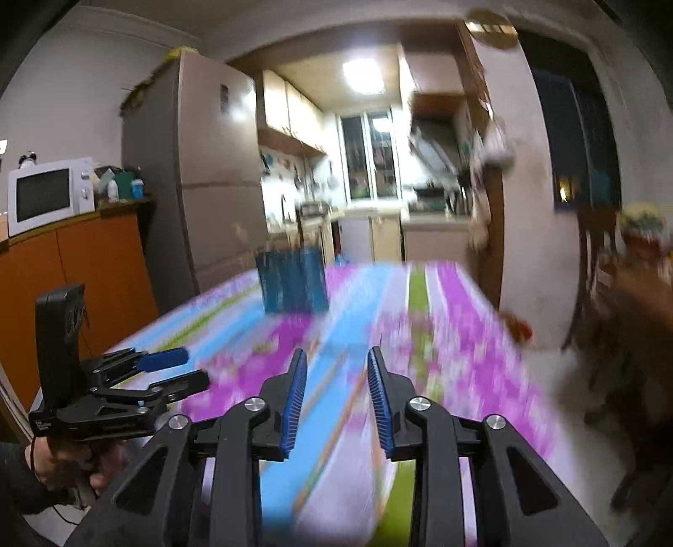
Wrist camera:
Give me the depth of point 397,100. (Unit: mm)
Depth: 2757 mm.
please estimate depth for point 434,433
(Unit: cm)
It's about 6.2 cm away.
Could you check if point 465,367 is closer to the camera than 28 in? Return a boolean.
True
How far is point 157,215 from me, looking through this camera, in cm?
Point 157,215 sits about 93.7 cm away.
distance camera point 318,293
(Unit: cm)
Maybe 50.6 cm.
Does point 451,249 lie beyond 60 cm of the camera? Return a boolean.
True
